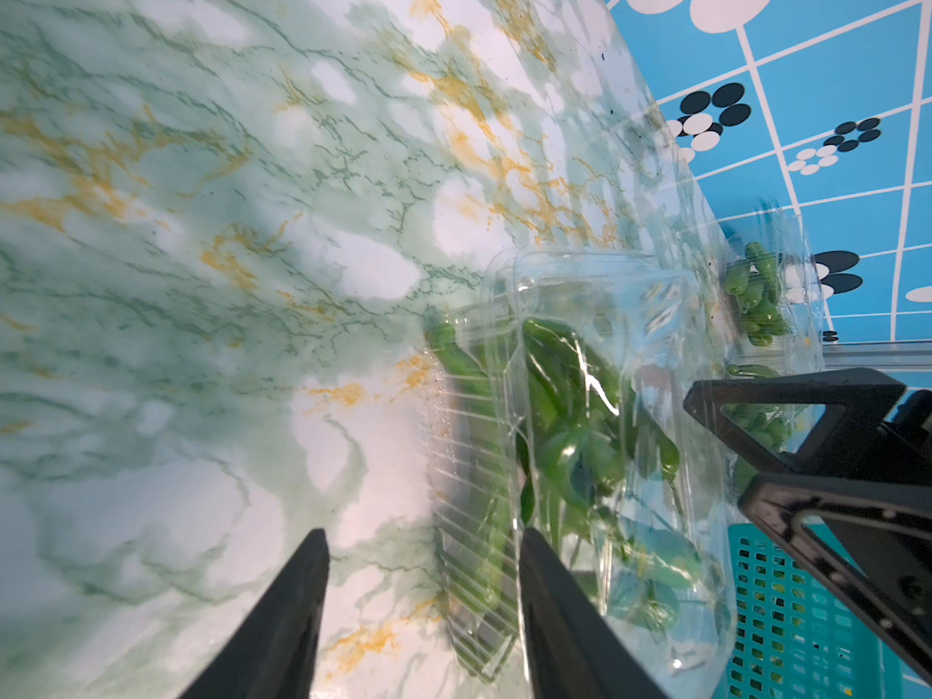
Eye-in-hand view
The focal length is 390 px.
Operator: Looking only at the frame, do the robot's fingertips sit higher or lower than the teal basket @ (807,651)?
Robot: higher
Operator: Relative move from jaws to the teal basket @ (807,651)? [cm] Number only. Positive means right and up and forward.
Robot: (31.9, -27.8, 11.0)
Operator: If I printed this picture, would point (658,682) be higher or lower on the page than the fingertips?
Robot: lower
